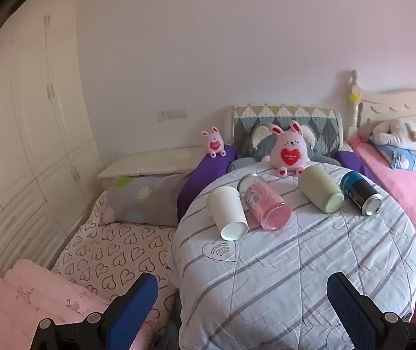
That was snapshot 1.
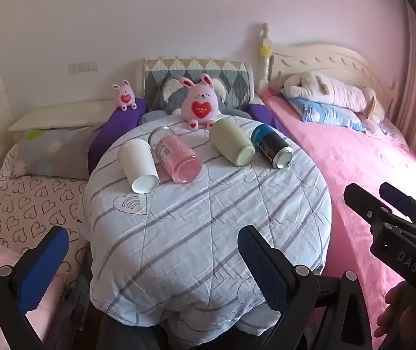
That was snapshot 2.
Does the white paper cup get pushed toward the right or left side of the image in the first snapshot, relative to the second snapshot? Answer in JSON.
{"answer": "right"}

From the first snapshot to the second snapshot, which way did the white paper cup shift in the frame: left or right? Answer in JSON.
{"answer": "left"}

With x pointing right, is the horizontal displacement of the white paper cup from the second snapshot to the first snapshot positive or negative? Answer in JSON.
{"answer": "positive"}

